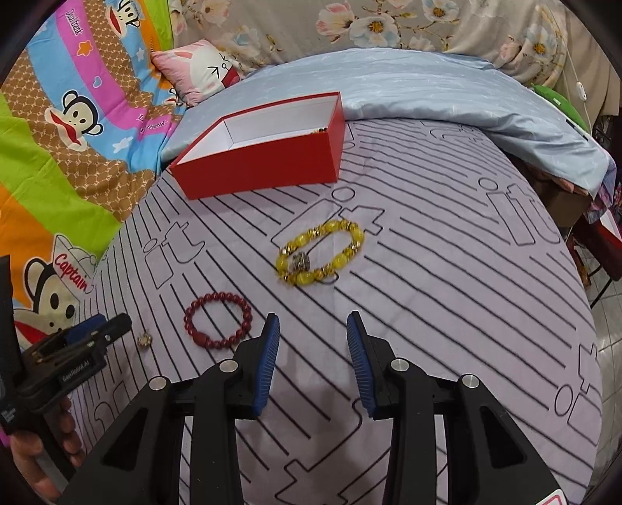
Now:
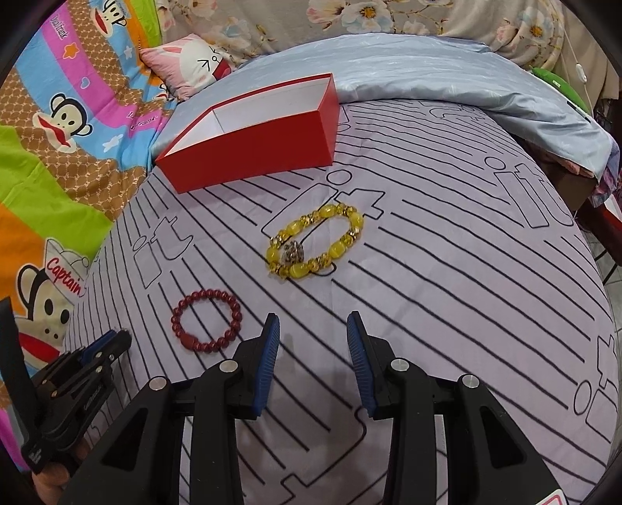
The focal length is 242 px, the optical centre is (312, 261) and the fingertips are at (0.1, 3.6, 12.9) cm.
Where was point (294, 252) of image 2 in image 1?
[301, 261]
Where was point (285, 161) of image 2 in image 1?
[293, 177]
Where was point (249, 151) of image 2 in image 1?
[260, 165]
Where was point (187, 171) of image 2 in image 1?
[200, 179]
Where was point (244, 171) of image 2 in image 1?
[254, 183]
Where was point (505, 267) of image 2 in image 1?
[491, 280]
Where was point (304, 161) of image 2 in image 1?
[311, 177]
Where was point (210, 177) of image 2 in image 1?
[221, 187]
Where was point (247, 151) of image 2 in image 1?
[258, 165]
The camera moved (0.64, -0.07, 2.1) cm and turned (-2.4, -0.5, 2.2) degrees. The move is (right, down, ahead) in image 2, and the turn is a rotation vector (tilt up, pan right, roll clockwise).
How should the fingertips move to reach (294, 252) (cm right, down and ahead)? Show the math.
Same point in image 1: (301, 261)
Lens distortion: small
With the camera's turn undone = (301, 261) rotated by (2.4, 0.5, -2.2) degrees = (303, 251)
Shift in x = 303 - 294 = 9 px, too small to triangulate
Estimated depth ≈ 18.0 cm
Right of the camera = (x - centre x) × depth / focal length = (294 - 312) × 18.0 / 242 = -1.3 cm
Down from the camera = (y - centre y) × depth / focal length = (252 - 261) × 18.0 / 242 = -0.7 cm
From the fingertips = (right, down, depth) - fingertips = (-1.3, -0.7, 18.0) - (0.1, 3.6, 12.9) = (-1.4, -4.3, 5.1) cm
Between the fingers? no
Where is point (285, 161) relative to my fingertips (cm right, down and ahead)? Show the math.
Same point in image 1: (293, 177)
Lens distortion: small
With the camera's turn undone = (293, 177) rotated by (2.4, 0.5, -2.2) degrees = (291, 166)
Shift in x = 291 - 285 = 6 px, too small to triangulate
Estimated depth ≈ 24.7 cm
Right of the camera ≈ -2.9 cm
Down from the camera ≈ -10.9 cm
From the fingertips = (right, down, depth) - fingertips = (-2.9, -10.9, 24.7) - (0.1, 3.6, 12.9) = (-3.0, -14.5, 11.8) cm
Between the fingers? no
